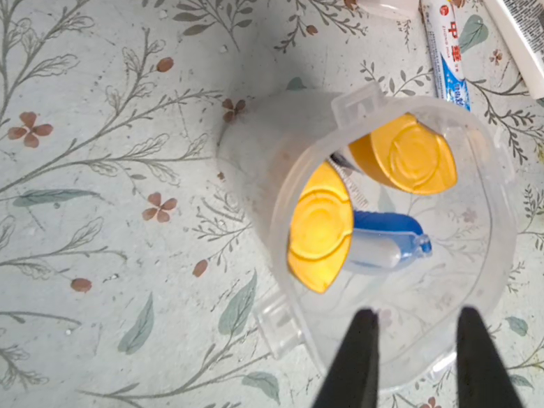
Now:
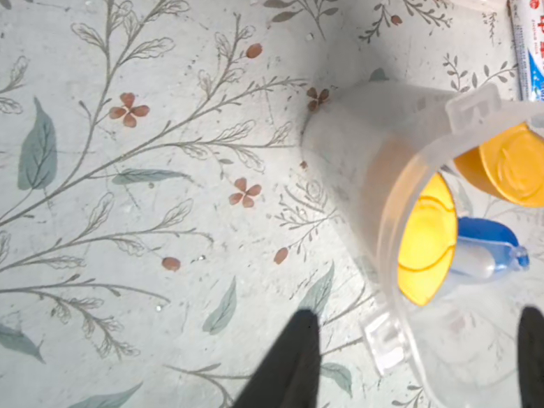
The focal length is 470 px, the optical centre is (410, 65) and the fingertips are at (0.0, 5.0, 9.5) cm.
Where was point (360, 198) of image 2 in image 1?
[262, 199]
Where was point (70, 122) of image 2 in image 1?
out of view
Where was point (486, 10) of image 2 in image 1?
[400, 18]
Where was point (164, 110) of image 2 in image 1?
[69, 128]
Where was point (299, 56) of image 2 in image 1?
[213, 68]
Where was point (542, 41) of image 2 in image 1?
[453, 45]
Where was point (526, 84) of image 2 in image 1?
[440, 86]
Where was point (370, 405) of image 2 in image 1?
out of view
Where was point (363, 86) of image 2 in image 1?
[279, 95]
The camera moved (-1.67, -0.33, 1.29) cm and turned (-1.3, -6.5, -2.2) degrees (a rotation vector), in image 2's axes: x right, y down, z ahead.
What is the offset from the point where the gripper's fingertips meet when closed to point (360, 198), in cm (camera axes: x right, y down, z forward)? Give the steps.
Match in image 1: (262, 199)
Lens distortion: small
Without the rotation = (262, 199) rotated by (1.3, 6.5, 2.2) degrees = (315, 179)
Shift in x = 315 - 360 = -45 px
Pixels from centre = 315 - 410 = -95 px
Depth = (focal length · move right - pixels from centre · move ahead) / shift = (470 · (-1.67) - (-95) · 1.29) / (-45) = (-784.9 - (-122.55)) / (-45) = -662.35 / (-45) = 14.7 cm
Right of the camera ≈ -1.6 cm
Down from the camera ≈ 3.9 cm
Offset = (right, down, depth) - fingertips = (-1.6, 3.9, 14.7) - (0.0, 5.0, 9.5) = (-1.6, -1.1, 5.2) cm
Between the fingers? no
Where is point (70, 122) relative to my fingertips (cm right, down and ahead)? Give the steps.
Match in image 1: out of view, so can't triangulate
Depth by eye ≈ 19.6 cm
Right of the camera ≈ -14.2 cm
Down from the camera ≈ 2.2 cm
Offset = (right, down, depth) - fingertips = (-14.2, 2.2, 19.6) - (0.0, 5.0, 9.5) = (-14.2, -2.8, 10.1) cm
Between the fingers? no
